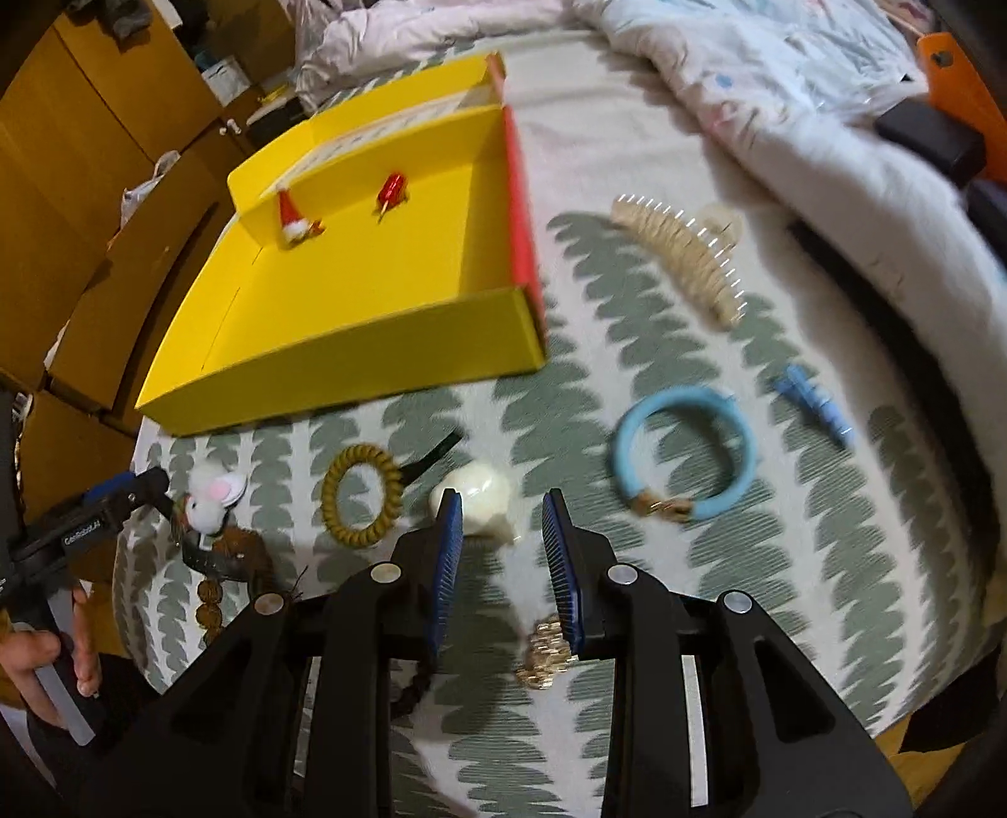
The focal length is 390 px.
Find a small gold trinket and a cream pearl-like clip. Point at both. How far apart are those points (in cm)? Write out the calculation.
Small gold trinket: pixel (545, 649), depth ~ 14.6 cm
Cream pearl-like clip: pixel (476, 498), depth ~ 15.2 cm
Gap in the image plane ~ 7.6 cm
Depth gap = 15.2 - 14.6 = 0.6 cm
Distance = sqrt(gap in the image plane**2 + depth gap**2) = sqrt(7.6**2 + 0.6**2) = 7.6 cm
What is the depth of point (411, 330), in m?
0.164
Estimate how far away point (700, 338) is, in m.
0.183
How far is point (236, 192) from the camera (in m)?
0.329
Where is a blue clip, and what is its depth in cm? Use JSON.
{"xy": [812, 403], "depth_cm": 14.7}
